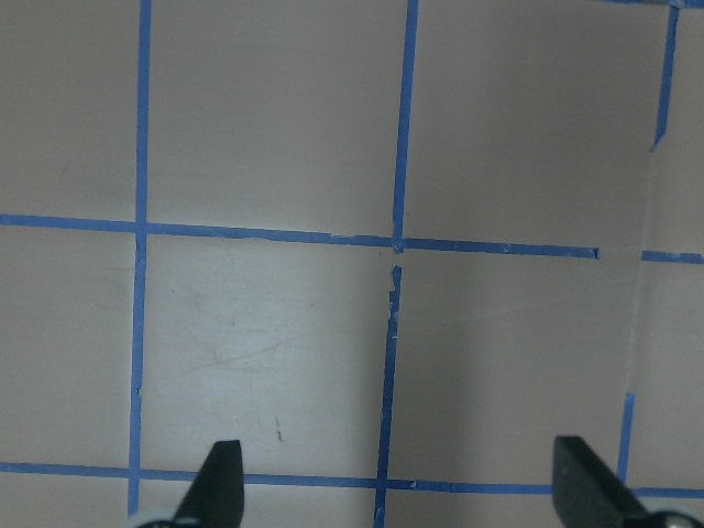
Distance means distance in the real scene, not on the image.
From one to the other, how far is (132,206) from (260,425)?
238 millimetres

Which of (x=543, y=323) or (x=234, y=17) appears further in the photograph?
(x=543, y=323)

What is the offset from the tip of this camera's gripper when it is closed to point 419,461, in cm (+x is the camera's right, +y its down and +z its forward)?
(5.1, 13.4, 34.1)

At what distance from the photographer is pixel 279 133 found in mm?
468

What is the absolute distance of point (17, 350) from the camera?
478mm

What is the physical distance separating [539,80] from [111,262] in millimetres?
430

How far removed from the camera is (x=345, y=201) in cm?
47.5

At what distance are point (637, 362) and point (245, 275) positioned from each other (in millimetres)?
389

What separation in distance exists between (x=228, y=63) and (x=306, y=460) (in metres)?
0.38

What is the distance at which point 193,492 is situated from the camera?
0.12 m

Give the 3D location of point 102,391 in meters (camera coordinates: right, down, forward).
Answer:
(-0.239, 0.119, 0.484)

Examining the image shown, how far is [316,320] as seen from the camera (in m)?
0.48

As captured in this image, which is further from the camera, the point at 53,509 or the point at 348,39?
the point at 53,509

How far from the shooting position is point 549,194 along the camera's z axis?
480 mm

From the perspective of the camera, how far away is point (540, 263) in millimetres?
486

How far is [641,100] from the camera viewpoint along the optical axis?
47.5 centimetres

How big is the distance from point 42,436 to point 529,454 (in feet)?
1.55

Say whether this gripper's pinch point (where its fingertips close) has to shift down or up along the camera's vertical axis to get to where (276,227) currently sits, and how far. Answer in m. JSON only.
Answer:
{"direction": "up", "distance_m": 0.094}

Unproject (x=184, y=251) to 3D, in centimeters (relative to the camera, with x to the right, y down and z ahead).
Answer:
(-15.9, -1.4, 47.5)

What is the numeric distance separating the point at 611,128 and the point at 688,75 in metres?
0.09

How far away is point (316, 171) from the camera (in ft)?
1.55

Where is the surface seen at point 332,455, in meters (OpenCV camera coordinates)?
(-0.022, 0.185, 0.497)

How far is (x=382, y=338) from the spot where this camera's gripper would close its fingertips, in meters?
0.33

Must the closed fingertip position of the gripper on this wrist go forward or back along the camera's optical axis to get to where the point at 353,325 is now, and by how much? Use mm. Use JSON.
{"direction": "forward", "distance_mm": 326}
